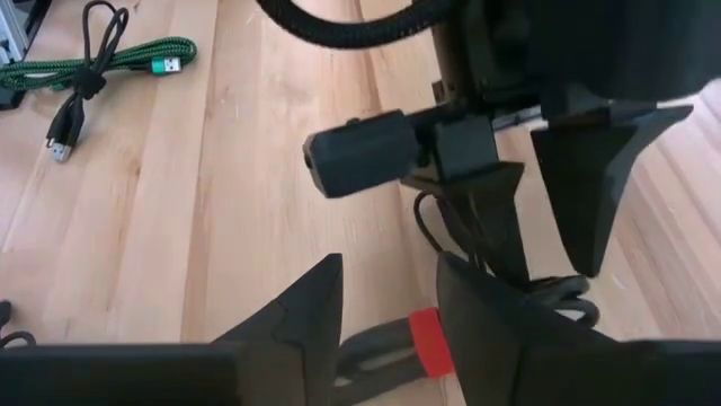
extra depth of pixel column 414, row 281 over pixel column 438, row 139: 79mm
extra depth of pixel column 246, row 37 over pixel column 291, row 204: 92mm
extra depth of pixel column 126, row 29 over pixel column 703, row 187: 155mm
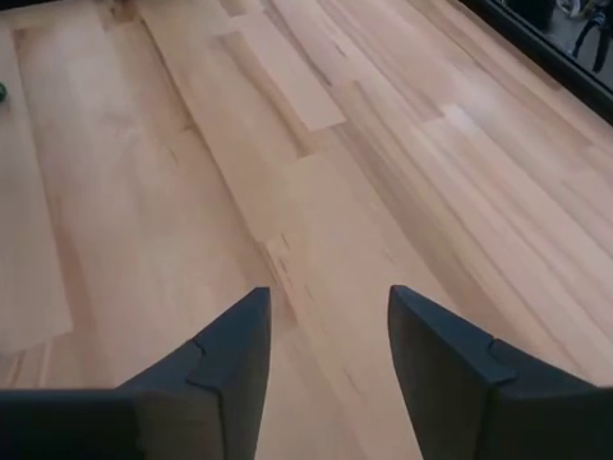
extra depth of pixel column 441, row 128 over pixel column 448, row 331: 328mm
extra depth of pixel column 282, row 205 over pixel column 332, row 382: 74mm
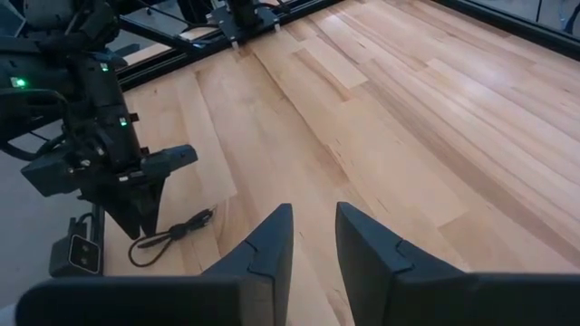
extra depth of pixel column 278, row 50 over pixel column 249, row 107: 103mm
